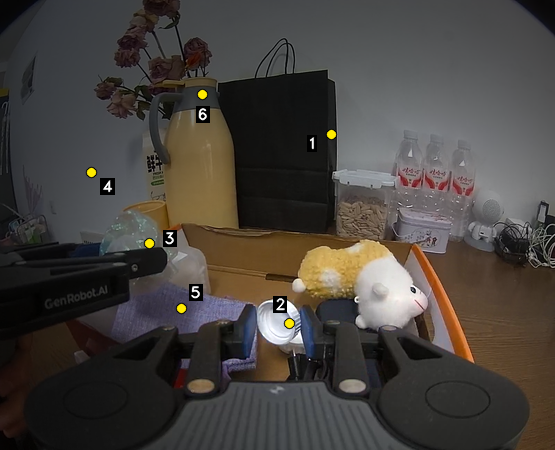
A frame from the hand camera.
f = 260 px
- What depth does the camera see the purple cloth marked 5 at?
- 227 millimetres or so.
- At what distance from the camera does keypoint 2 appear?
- Somewhere near 142 millimetres.
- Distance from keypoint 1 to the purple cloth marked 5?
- I get 402 millimetres.
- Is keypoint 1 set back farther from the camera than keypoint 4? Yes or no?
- No.
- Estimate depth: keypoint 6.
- Keypoint 6 sits about 380 millimetres away.
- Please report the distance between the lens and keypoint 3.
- Looks like 162 millimetres.
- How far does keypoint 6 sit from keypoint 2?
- About 417 millimetres.
